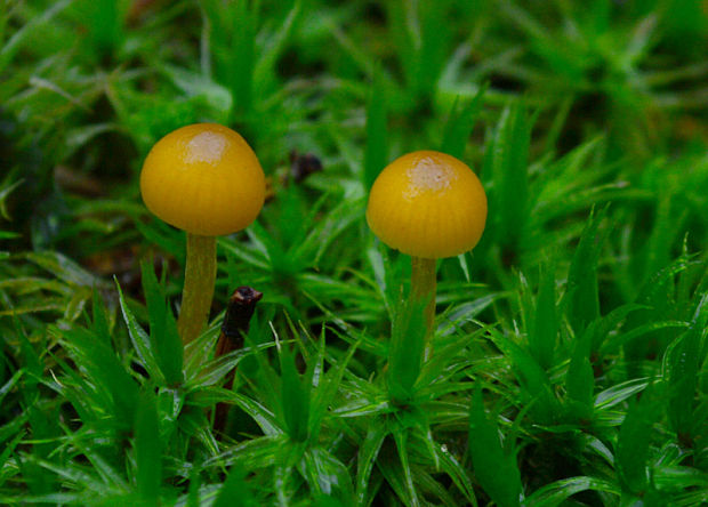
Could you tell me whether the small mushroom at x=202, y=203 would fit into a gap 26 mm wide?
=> Yes
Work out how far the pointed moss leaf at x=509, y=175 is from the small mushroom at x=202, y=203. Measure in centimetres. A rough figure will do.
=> Straight line: 4 cm.
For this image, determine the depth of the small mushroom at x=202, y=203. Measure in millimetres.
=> It's roughly 94 mm from the lens.
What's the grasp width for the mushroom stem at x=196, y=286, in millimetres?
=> Something like 3 mm.
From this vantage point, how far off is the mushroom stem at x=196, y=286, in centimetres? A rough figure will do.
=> 10 cm, roughly.
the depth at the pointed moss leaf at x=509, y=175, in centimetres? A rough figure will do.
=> The pointed moss leaf at x=509, y=175 sits about 12 cm away.
